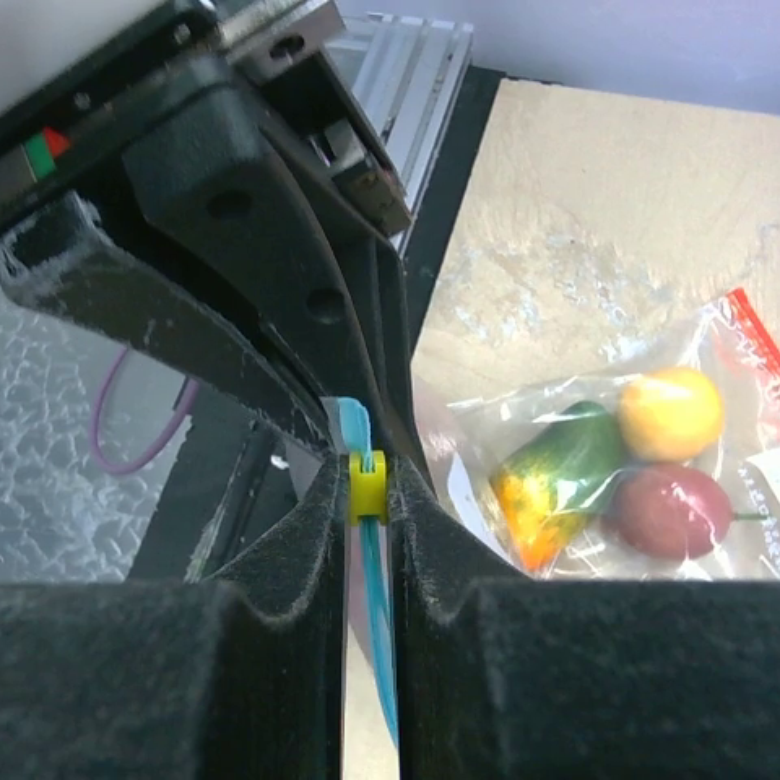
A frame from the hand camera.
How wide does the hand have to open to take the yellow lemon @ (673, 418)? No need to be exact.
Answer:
roughly 7 centimetres
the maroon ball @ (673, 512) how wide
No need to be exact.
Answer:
roughly 7 centimetres
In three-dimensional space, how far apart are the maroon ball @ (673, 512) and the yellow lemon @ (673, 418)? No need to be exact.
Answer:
roughly 6 centimetres
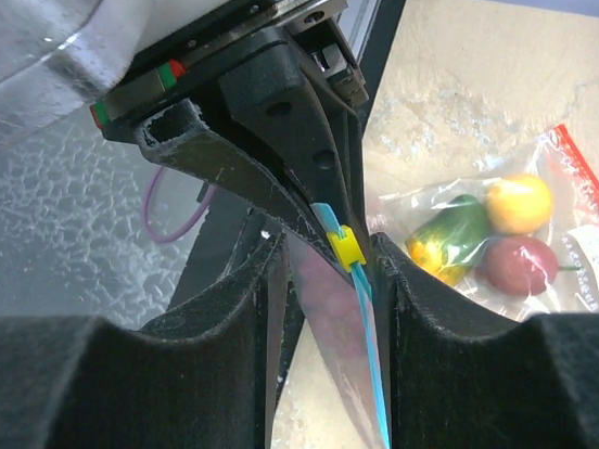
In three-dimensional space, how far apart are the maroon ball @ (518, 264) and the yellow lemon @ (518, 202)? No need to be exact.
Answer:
roughly 6 centimetres
